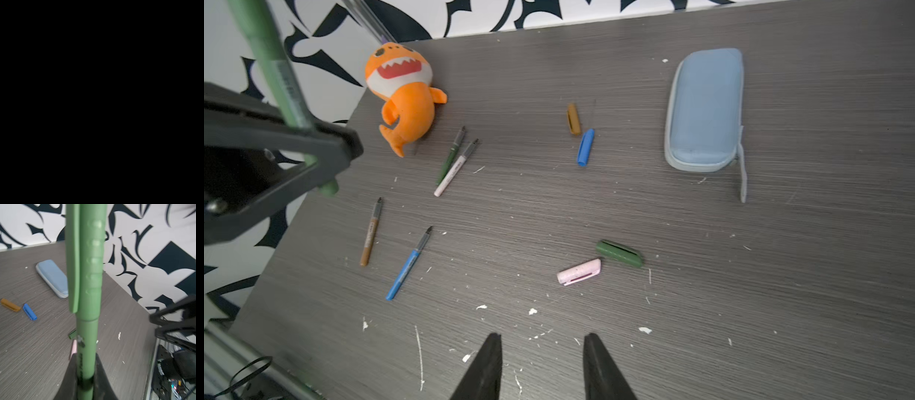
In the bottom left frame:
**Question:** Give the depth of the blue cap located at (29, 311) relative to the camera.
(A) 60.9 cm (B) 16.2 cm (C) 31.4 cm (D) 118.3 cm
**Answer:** C

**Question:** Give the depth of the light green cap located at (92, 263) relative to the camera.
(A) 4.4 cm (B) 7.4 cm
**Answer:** A

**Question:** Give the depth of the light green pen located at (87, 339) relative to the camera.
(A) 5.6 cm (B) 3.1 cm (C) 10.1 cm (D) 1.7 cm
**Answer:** A

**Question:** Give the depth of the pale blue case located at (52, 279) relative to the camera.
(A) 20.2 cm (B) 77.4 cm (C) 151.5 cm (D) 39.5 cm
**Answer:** D

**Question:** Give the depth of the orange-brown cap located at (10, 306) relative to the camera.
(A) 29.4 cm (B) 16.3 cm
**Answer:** A

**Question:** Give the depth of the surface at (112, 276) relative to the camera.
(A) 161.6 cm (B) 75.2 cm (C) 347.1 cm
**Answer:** B

